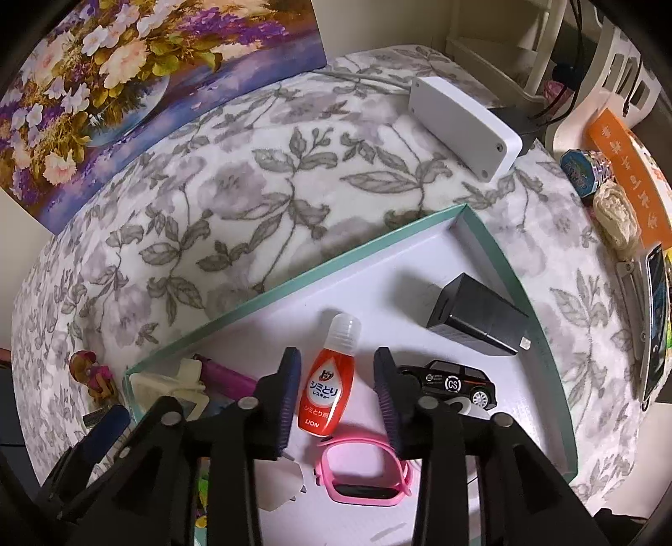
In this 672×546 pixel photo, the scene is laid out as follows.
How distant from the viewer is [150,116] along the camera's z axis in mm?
224

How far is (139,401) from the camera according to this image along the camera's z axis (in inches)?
4.88

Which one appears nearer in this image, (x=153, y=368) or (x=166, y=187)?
(x=153, y=368)

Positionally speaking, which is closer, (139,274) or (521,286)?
(521,286)

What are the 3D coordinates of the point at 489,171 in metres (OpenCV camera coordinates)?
(0.128, -0.097, 0.170)

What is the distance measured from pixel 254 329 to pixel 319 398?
0.068m

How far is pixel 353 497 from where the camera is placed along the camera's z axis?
0.389ft

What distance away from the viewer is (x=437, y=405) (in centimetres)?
7.3

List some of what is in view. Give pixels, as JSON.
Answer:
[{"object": "box", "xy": [294, 275]}]

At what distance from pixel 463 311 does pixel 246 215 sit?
17.7cm

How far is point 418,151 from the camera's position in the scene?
0.653 ft

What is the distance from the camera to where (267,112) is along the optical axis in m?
0.237

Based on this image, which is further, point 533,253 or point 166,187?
point 166,187

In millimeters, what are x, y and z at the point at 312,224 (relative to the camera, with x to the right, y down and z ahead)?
(-17, -48, 192)

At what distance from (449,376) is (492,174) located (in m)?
0.164

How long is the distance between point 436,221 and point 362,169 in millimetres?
84

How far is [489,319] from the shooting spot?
120 mm

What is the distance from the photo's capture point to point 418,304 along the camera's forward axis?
165mm
